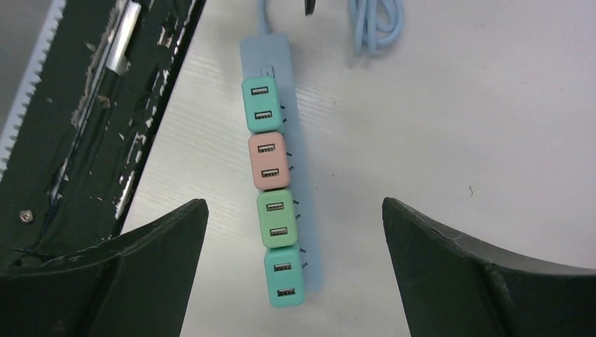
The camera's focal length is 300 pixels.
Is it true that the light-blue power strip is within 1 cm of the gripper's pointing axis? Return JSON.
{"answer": false}
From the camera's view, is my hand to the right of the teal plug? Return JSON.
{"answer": true}
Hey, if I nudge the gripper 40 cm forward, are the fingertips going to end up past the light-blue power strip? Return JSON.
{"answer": true}
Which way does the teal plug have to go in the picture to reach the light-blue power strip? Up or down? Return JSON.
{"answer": "up"}
